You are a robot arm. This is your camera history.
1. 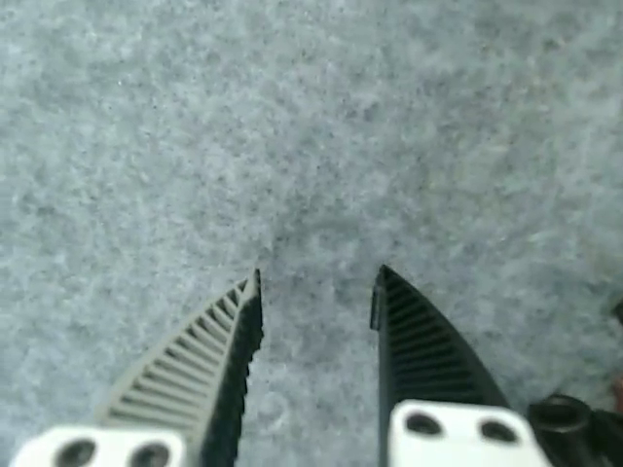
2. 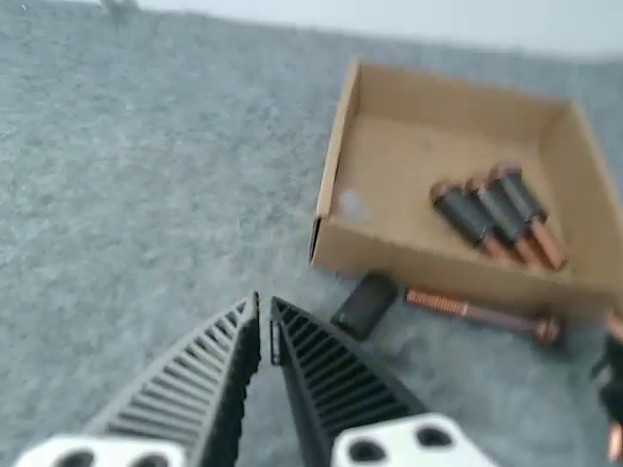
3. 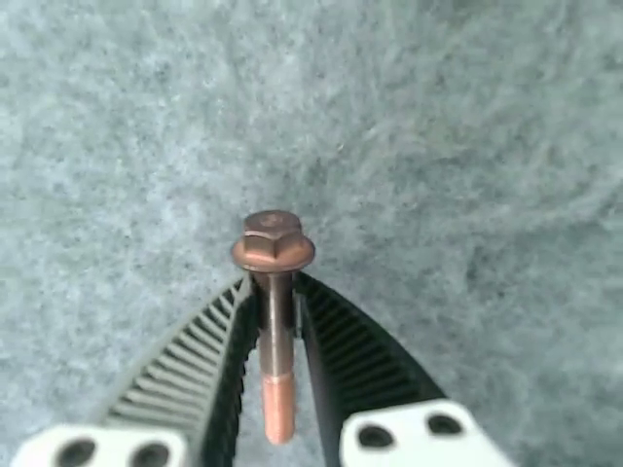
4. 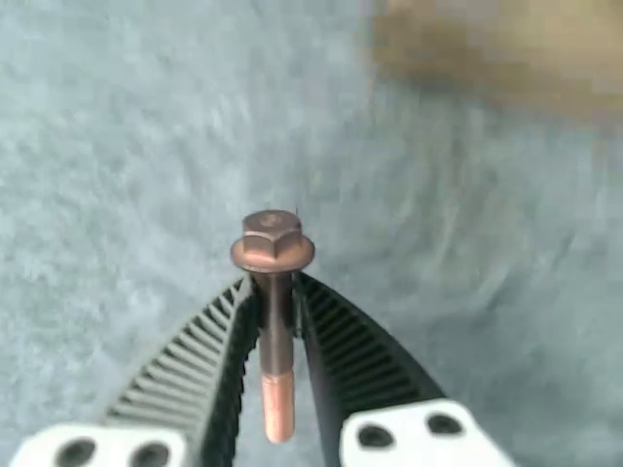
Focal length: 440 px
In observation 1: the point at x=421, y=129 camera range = 15 centimetres
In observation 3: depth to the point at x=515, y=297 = 15 centimetres
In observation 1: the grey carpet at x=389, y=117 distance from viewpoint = 15 centimetres
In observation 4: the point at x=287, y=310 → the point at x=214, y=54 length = 8 centimetres
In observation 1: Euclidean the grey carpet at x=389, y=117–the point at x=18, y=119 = 13 centimetres
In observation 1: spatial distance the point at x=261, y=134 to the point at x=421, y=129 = 5 centimetres
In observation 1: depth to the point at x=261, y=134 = 15 centimetres
